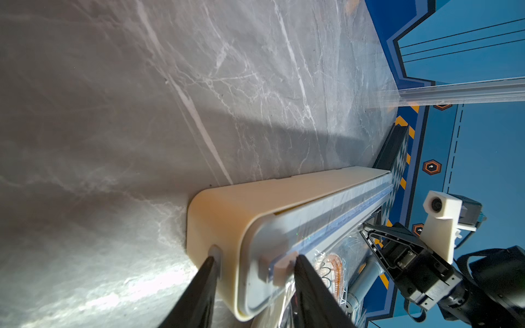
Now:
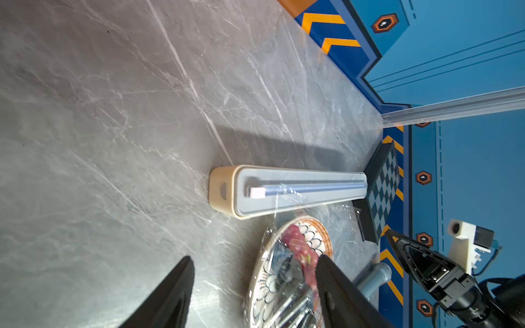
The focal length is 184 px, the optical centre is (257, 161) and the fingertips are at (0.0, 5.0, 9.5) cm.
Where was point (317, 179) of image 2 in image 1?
[348, 200]
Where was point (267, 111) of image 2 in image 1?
[287, 83]
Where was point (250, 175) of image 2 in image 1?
[272, 228]
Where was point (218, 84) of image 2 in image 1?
[205, 22]
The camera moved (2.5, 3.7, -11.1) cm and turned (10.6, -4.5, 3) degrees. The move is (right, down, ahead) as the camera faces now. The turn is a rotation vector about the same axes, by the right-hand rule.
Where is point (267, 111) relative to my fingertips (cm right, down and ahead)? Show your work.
Same point in image 1: (287, 83)
Lens distortion: small
Corrected for the turn = (287, 83) rotated by (-10.6, 4.5, -3) degrees = (297, 118)
Disparity in x = 297 - 267 = 30 px
Pixels from centre = 297 - 257 = 40 px
Depth = (focal length * move right - pixels from centre * move ahead) / disparity = (184 * 2.5 - 40 * (-11.1)) / 30 = (460 - (-444)) / 30 = 904 / 30 = 30.1 cm
Right of the camera ≈ 1.7 cm
Down from the camera ≈ -7.7 cm
Offset = (right, down, depth) - fingertips = (1.7, -7.7, 30.1) - (0.0, 5.0, 9.5) = (1.7, -12.7, 20.6) cm
Between the fingers? no
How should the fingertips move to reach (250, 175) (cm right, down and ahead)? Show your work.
Same point in image 1: (272, 228)
Lens distortion: small
Corrected for the turn = (272, 228) rotated by (-10.6, 4.5, -3) degrees = (294, 269)
Disparity in y = 269 - 175 = 94 px
Pixels from centre = 269 - 161 = 108 px
Depth = (focal length * move down - pixels from centre * move ahead) / disparity = (184 * 3.7 - 108 * (-11.1)) / 94 = (680.8 - (-1198.8)) / 94 = 1879.6 / 94 = 20.0 cm
Right of the camera = (x - centre x) * depth / focal length = (250 - 257) * 20.0 / 184 = -0.8 cm
Down from the camera = (y - centre y) * depth / focal length = (175 - 161) * 20.0 / 184 = 1.5 cm
Offset = (right, down, depth) - fingertips = (-0.8, 1.5, 20.0) - (0.0, 5.0, 9.5) = (-0.8, -3.5, 10.5) cm
Between the fingers? no
